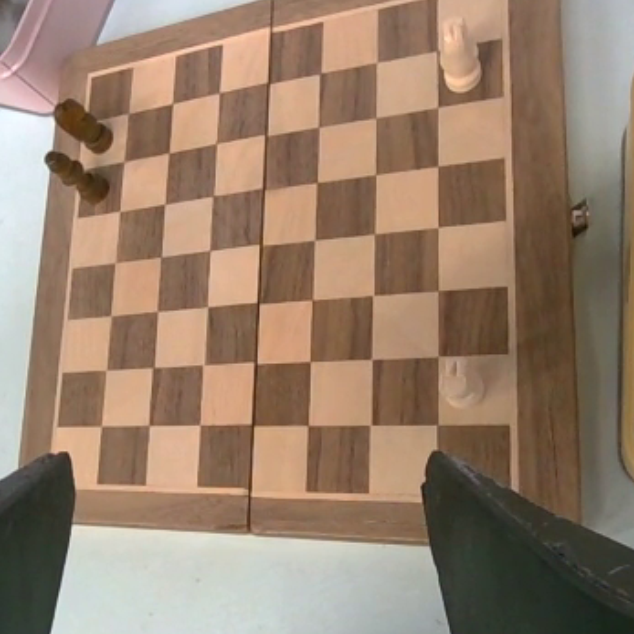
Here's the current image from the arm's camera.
(1) If you push the dark brown pawn at pixel (92, 187) sideways from its left side, as seen from the camera, does it move toward the gripper or away from the gripper?
Solution: Toward the gripper.
(2) Suppose the wrist-camera picture is spun 180 degrees. Of the dark brown pawn at pixel (92, 187) or the pale pawn at pixel (457, 46), which ends up closer to the image's bottom?
Solution: The pale pawn.
(3) Seen from the camera, does reaching the pale pawn at pixel (457, 46) from its left put the hand between the dark brown pawn at pixel (92, 187) and the pale pawn at pixel (457, 46)?
Solution: Yes.
